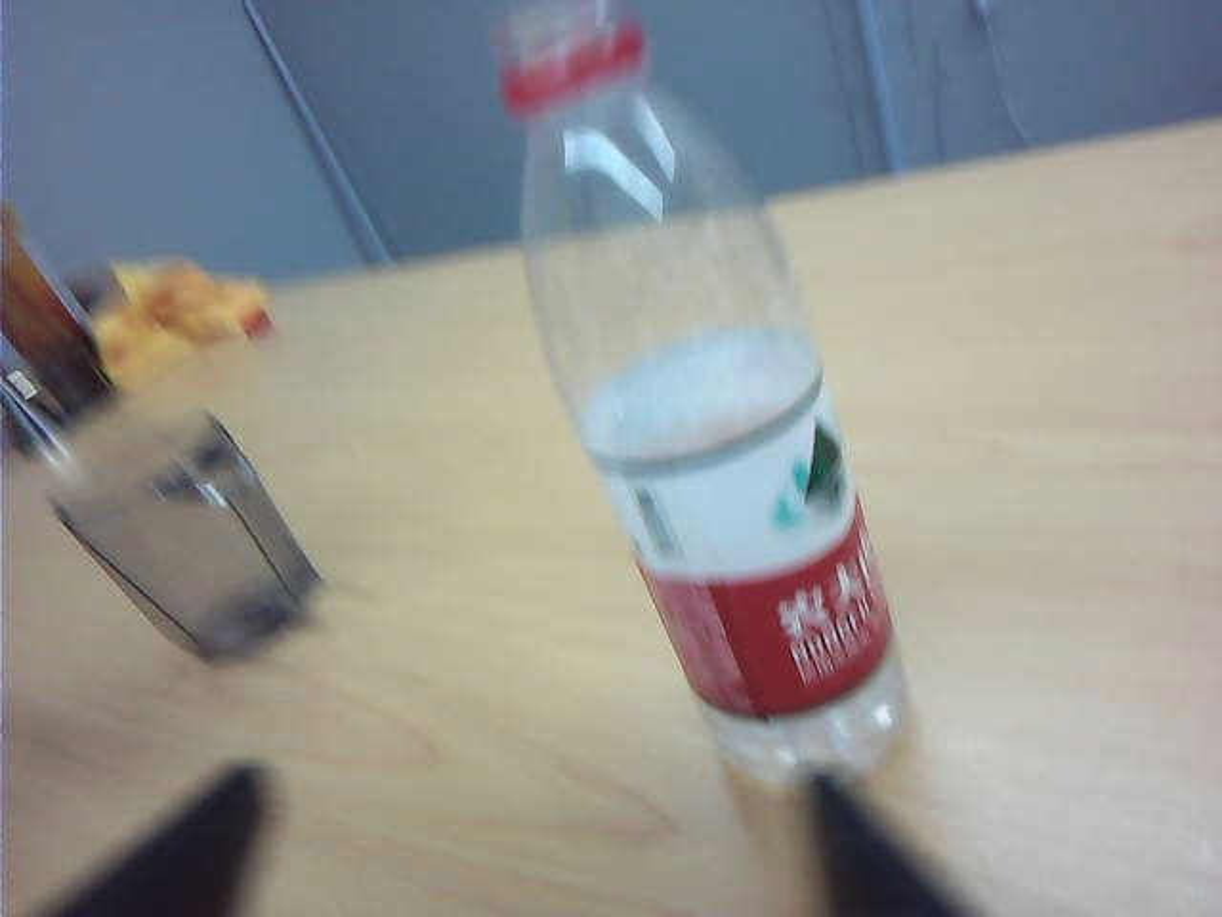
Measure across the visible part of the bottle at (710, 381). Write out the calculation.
Actual size ≈ 5.9 cm
Edges: (580, 436), (813, 338)
Apparent size = √((813 - 580)² + (436 - 338)²) = 253 px
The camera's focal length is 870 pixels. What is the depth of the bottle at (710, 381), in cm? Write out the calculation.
Distance from the camera = focal length × actual size / apparent size = 870 × 5.9 / 253 = 20.3 cm
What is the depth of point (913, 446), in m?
0.386
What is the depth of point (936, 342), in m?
0.452
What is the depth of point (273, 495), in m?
0.587
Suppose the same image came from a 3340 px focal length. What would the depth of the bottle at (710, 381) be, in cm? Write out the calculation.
Distance from the camera = focal length × actual size / apparent size = 3340 × 5.9 / 253 = 77.9 cm
